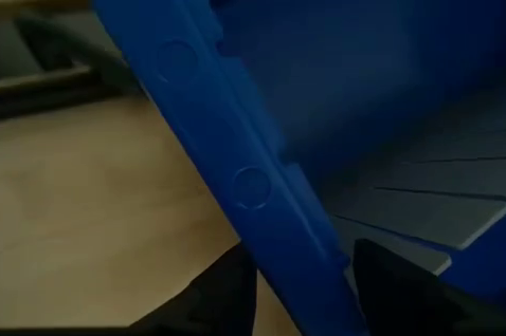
Prompt: Say the move that gets the fingers lined up with the grey divider @ (430, 259). Answer in cm.
Response: About 4.0 centimeters right and 0.3 centimeters down.

